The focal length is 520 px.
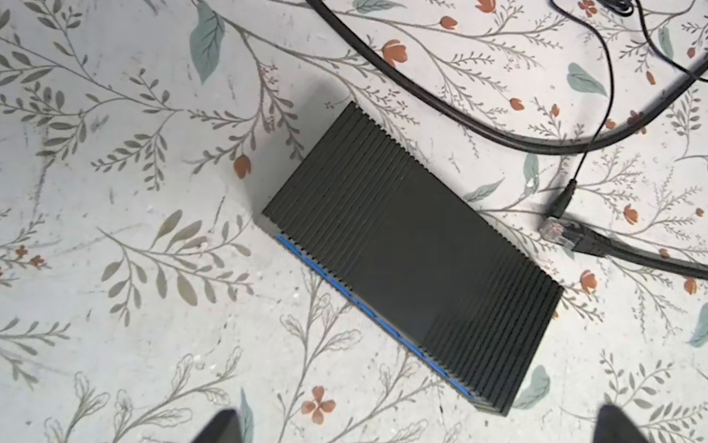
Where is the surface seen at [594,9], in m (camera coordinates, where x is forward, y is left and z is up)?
(0.329, -0.167, 0.137)

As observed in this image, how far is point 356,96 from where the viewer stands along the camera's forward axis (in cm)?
27.6

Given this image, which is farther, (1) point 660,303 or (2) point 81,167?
(1) point 660,303

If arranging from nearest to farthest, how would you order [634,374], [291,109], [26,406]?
[26,406] < [291,109] < [634,374]

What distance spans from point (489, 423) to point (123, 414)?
0.539ft

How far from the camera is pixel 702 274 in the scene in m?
0.32

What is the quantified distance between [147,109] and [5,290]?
0.283 feet

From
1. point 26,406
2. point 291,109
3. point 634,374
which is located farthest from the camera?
point 634,374

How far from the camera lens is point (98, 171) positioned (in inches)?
9.52

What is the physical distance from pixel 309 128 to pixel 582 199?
16.8cm

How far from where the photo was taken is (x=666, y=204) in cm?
32.0

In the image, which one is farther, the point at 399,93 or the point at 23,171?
the point at 399,93

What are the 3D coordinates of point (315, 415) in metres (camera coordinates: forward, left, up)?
(0.251, 0.015, -0.078)

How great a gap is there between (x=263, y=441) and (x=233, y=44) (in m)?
0.17

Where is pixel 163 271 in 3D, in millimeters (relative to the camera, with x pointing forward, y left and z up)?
(244, 81, -18)

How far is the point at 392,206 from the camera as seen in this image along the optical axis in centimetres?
24.5

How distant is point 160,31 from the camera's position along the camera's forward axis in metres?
0.26

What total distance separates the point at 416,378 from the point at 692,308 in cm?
18.7

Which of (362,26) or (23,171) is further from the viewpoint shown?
(362,26)

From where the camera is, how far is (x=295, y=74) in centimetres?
27.0

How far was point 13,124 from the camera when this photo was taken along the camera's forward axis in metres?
0.24

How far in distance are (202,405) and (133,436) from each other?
26mm

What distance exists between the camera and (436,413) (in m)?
0.27
